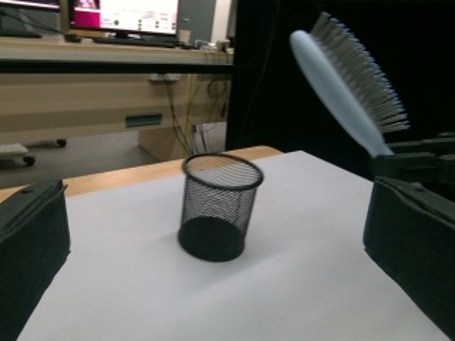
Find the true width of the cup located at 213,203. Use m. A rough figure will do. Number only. 0.08
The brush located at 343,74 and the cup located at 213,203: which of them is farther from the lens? cup
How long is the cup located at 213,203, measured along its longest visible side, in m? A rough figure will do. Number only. 0.13
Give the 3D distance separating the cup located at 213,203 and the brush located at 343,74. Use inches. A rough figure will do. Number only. 6
